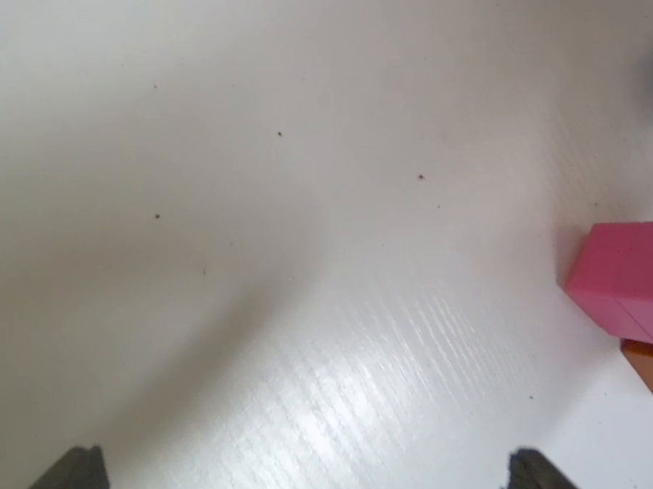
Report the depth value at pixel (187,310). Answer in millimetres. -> I'd say 139 millimetres.
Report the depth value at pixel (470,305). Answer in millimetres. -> I'd say 181 millimetres.
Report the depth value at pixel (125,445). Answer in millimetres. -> I'd say 133 millimetres.
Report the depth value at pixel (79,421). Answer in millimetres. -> I'd say 128 millimetres.
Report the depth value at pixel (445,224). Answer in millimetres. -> I'd say 176 millimetres.
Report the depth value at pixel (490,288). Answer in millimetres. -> I'd say 185 millimetres.
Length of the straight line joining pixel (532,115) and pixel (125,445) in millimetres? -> Around 178 millimetres.
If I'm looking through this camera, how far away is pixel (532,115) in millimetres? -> Somewhere near 194 millimetres.
